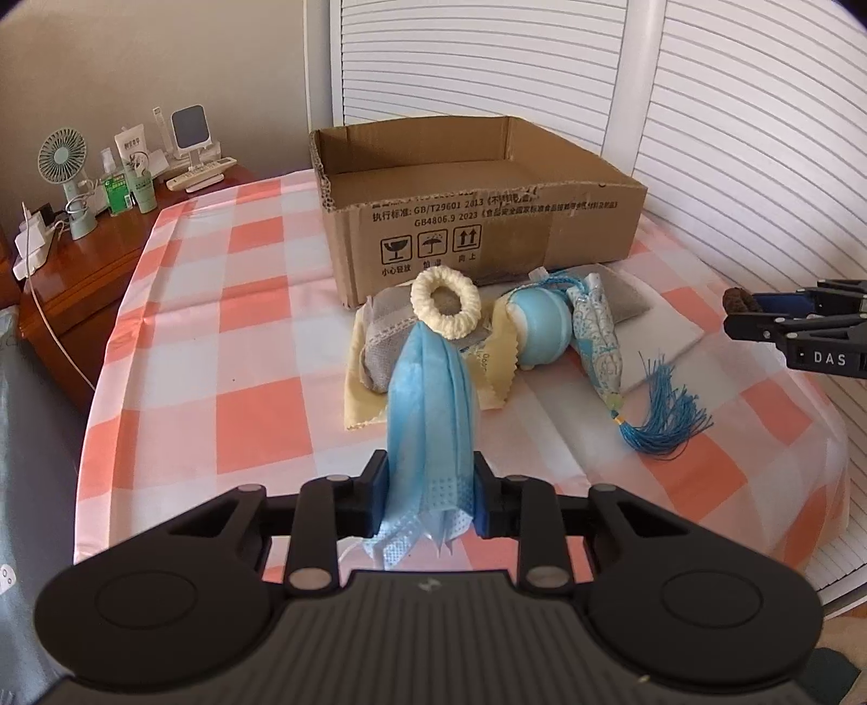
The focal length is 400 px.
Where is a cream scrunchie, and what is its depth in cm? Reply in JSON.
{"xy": [455, 326], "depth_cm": 22.3}
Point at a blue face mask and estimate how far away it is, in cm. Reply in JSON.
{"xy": [432, 397], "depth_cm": 14.0}
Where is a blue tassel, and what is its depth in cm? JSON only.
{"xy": [675, 417], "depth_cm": 21.9}
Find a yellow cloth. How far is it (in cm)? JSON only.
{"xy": [492, 360], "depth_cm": 22.4}
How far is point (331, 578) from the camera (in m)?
0.061
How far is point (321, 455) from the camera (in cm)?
20.3
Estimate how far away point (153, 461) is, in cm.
18.9
